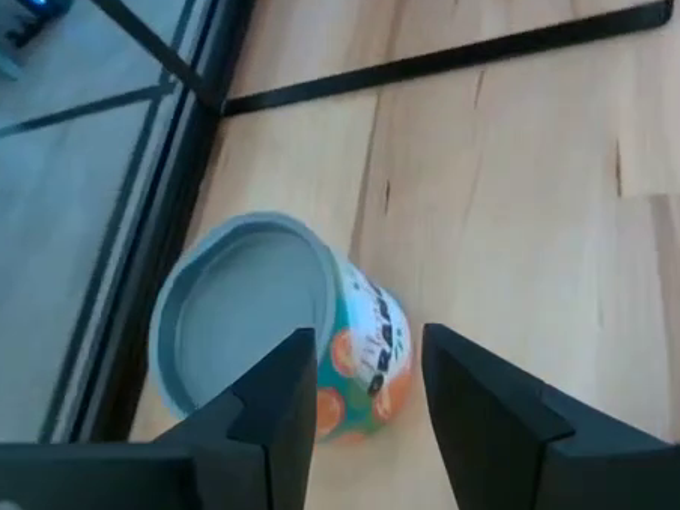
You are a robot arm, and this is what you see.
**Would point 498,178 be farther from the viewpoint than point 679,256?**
Yes

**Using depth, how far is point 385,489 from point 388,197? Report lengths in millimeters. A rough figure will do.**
107

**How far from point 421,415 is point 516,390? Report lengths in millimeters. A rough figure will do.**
91

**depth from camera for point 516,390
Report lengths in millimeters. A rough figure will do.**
74

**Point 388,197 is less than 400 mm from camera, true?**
Yes

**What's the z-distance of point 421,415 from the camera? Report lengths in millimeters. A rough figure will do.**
159

